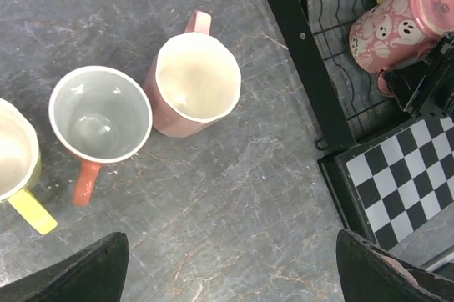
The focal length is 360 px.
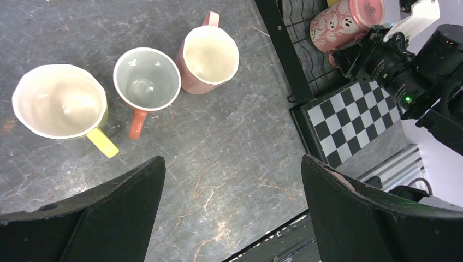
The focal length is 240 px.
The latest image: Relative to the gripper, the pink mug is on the right.
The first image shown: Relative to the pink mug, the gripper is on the left.
